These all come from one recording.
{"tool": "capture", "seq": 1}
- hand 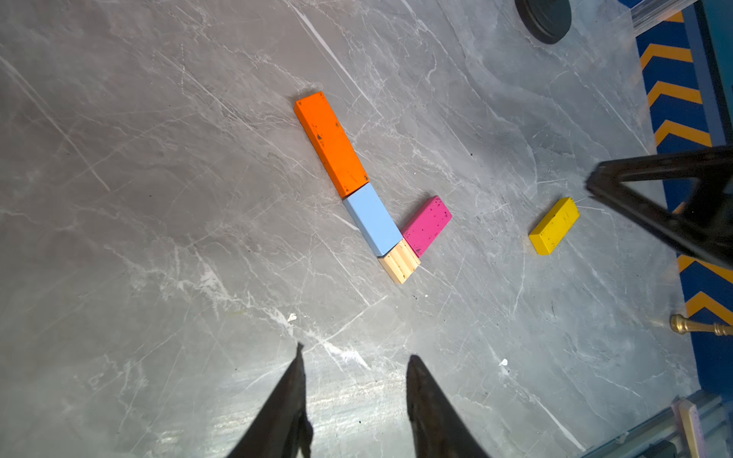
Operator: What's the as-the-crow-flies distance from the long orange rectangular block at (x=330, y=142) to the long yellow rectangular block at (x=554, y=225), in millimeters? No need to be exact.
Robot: 308 millimeters.
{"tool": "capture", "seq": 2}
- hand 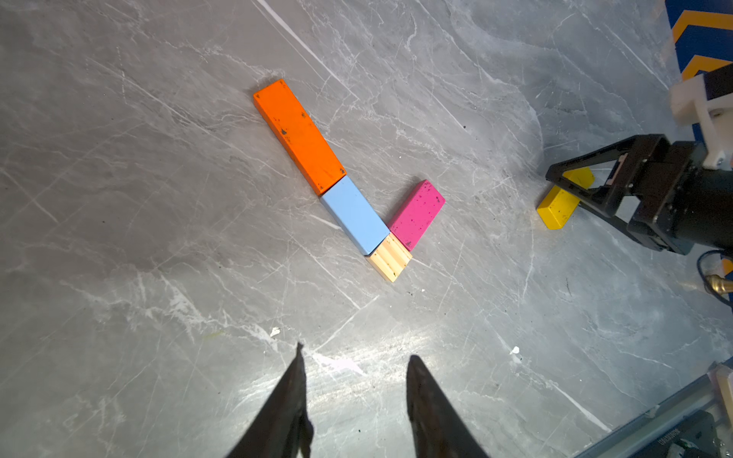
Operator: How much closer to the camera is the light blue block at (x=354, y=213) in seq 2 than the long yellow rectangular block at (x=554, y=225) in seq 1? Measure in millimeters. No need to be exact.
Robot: 120 millimeters.
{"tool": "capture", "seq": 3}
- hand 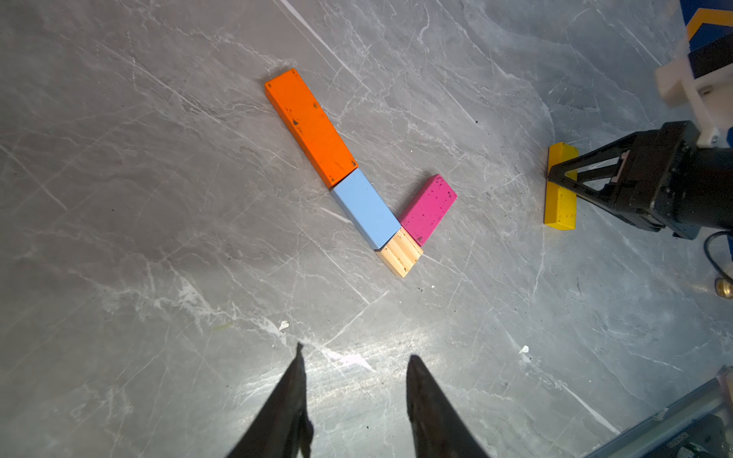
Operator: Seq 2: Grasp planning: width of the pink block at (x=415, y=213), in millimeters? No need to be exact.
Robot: 32 millimeters.
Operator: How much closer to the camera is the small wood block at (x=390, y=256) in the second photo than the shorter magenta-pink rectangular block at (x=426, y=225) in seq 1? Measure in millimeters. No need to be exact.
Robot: 37 millimeters.
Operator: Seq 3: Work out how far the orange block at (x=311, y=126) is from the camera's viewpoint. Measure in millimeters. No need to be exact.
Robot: 203 millimeters.
